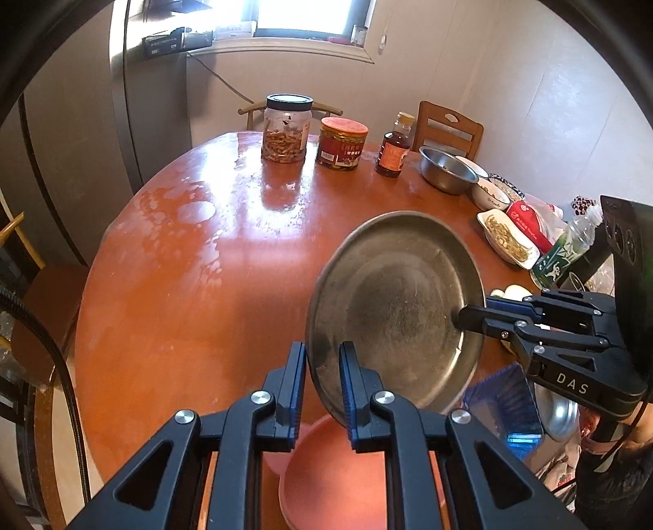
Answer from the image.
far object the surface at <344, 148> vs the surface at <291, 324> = surface at <344, 148>
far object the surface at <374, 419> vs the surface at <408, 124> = surface at <408, 124>
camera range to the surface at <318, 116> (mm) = 1049
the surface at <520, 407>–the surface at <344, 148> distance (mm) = 529
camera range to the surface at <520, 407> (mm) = 210
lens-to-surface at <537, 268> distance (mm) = 389
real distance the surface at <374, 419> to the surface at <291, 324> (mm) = 199
